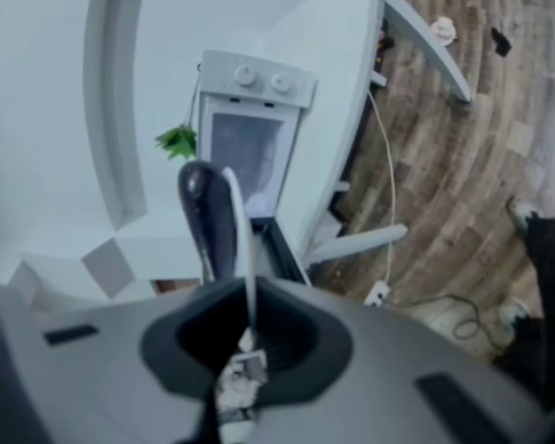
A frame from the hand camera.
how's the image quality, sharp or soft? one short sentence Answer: The image is fairly soft and blurry, with wide-angle distortion.
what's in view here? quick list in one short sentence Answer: A gripper holding a dark purple object, a white toy-like oven or microwave with two knobs, a green leafy item, a white cable and a wood-look floor.
What's the distance between the eggplant @ 206,212 and the surface at 275,266? No need to be exact. Write numbers in words. Answer: thirty-four centimetres
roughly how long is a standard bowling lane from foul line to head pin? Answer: About 18 metres (60 feet)
Distance of the eggplant @ 206,212 from the lens? No need to be exact. Write numbers in words. Answer: twelve centimetres
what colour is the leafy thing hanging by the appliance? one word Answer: Green
Guess how far the surface at 339,200 is from the lens. No need to be exact. Write numbers in words. Answer: one hundred thirty centimetres
Which object lies further away from the lens, the surface at 150,205 or the surface at 238,84? Answer: the surface at 150,205
